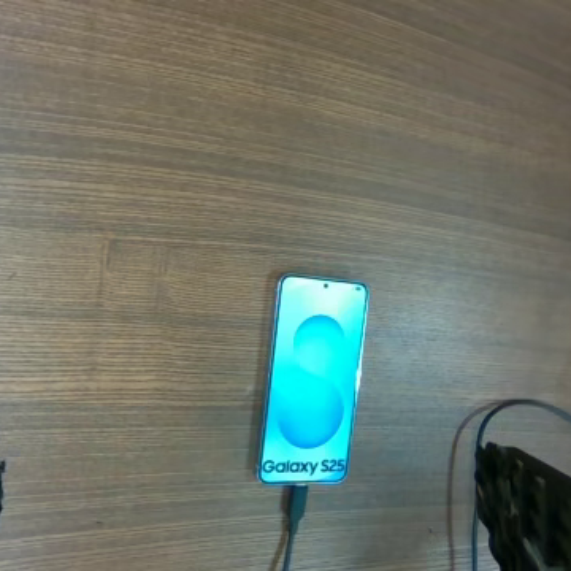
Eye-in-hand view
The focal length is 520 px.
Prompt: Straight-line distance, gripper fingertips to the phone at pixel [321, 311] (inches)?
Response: 10.8

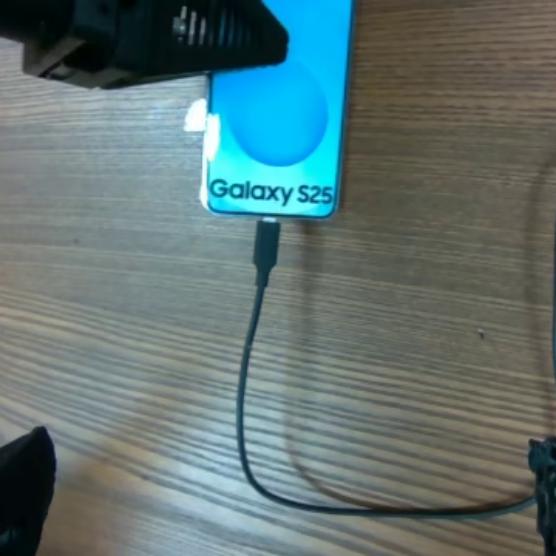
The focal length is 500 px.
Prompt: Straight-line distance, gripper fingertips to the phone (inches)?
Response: 7.1

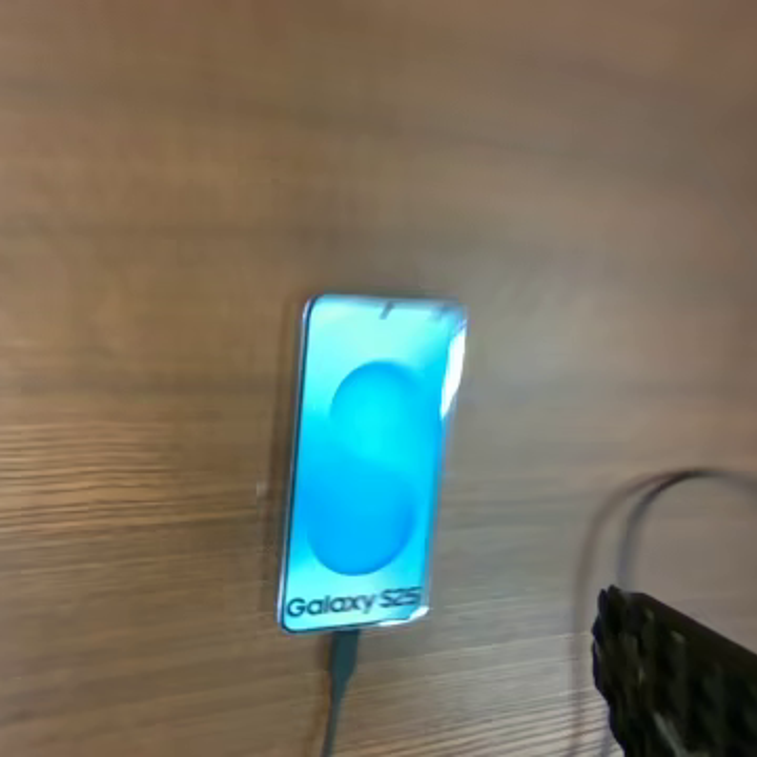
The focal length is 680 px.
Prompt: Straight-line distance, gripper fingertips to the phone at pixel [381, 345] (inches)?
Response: 7.7

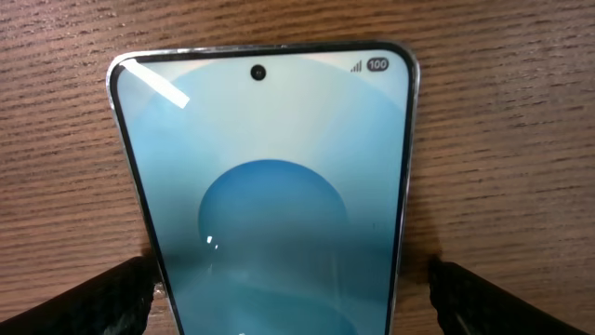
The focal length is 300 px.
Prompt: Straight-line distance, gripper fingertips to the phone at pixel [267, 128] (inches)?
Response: 1.9

